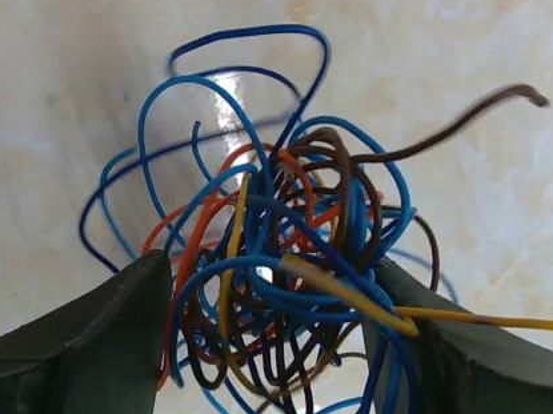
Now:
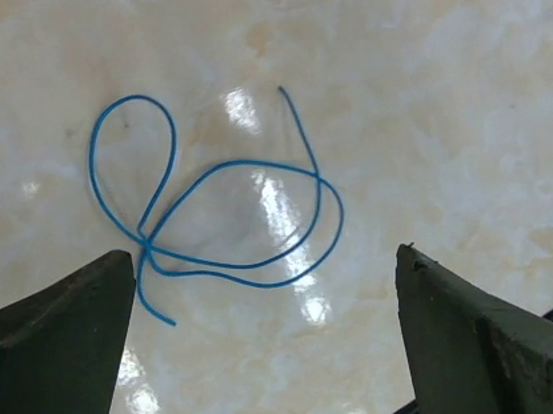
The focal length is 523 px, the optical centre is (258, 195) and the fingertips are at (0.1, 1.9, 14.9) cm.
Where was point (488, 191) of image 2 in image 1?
[529, 220]
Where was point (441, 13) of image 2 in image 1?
[508, 9]
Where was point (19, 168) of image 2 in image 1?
out of view
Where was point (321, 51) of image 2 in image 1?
[371, 34]
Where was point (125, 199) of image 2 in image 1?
[115, 193]
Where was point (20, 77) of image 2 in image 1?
out of view
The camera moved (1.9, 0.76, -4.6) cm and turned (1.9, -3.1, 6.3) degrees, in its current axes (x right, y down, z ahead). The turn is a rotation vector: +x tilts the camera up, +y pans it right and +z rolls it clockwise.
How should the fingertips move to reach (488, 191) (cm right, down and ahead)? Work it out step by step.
In image 1: (529, 220)
Lens distortion: small
Corrected for the turn = (529, 220) rotated by (-1.9, 3.1, -6.3) degrees = (568, 206)
Shift in x = 568 - 488 = 80 px
Pixels from centre = 568 - 258 = 310 px
Depth = (focal length · move right - pixels from centre · move ahead) / shift = (523 · 1.9 - 310 · (-4.6)) / 80 = (993.7 - (-1426)) / 80 = 2419.7 / 80 = 30.2 cm
Right of the camera = (x - centre x) · depth / focal length = (488 - 258) · 30.2 / 523 = 13.3 cm
Down from the camera = (y - centre y) · depth / focal length = (191 - 195) · 30.2 / 523 = -0.2 cm
Offset = (right, down, depth) - fingertips = (13.3, -0.2, 30.2) - (0.1, 1.9, 14.9) = (13.2, -2.1, 15.3) cm
Would the fingertips close on that exact spot? no
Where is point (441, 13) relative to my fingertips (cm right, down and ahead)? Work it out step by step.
In image 1: (508, 9)
Lens distortion: small
Corrected for the turn = (508, 9) rotated by (-1.9, 3.1, -6.3) degrees = (519, -4)
Shift in x = 519 - 441 = 78 px
Pixels from centre = 519 - 258 = 261 px
Depth = (focal length · move right - pixels from centre · move ahead) / shift = (523 · 1.9 - 261 · (-4.6)) / 78 = (993.7 - (-1200.6)) / 78 = 2194.3 / 78 = 28.1 cm
Right of the camera = (x - centre x) · depth / focal length = (441 - 258) · 28.1 / 523 = 9.8 cm
Down from the camera = (y - centre y) · depth / focal length = (13 - 195) · 28.1 / 523 = -9.8 cm
Offset = (right, down, depth) - fingertips = (9.8, -9.8, 28.1) - (0.1, 1.9, 14.9) = (9.7, -11.7, 13.2) cm
Would the fingertips close on that exact spot? no
